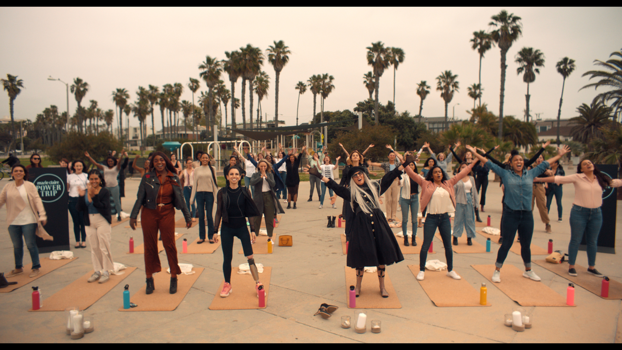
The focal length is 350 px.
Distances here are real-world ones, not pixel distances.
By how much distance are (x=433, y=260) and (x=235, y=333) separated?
3973mm

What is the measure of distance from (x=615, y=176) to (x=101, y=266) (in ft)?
32.0

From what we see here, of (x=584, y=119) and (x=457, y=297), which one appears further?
(x=584, y=119)

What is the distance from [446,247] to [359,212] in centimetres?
196

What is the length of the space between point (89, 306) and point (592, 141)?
698 inches

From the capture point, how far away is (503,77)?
115ft

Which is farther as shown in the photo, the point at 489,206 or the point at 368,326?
the point at 489,206

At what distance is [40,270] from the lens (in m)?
6.25

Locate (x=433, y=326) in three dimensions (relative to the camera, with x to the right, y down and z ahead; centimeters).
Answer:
(142, 176, 411)

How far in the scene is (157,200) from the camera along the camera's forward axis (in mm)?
5172

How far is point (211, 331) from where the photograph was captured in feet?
13.2

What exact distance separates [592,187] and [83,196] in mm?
8330

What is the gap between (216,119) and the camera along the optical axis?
62906 millimetres

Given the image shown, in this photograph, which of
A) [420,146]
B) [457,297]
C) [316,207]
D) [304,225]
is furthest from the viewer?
[420,146]

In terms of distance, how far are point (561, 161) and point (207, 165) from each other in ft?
154

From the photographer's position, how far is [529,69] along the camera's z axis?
161ft

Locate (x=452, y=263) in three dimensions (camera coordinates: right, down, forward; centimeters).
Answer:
(233, 146, 584)

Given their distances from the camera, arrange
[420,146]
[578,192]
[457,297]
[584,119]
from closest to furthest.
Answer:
1. [457,297]
2. [578,192]
3. [584,119]
4. [420,146]

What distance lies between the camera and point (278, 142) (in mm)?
34031

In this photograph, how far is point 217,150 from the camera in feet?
99.9

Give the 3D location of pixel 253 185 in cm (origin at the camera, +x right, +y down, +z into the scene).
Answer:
(-130, 24, 795)

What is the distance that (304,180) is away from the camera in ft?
77.2

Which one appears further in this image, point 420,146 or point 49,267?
point 420,146
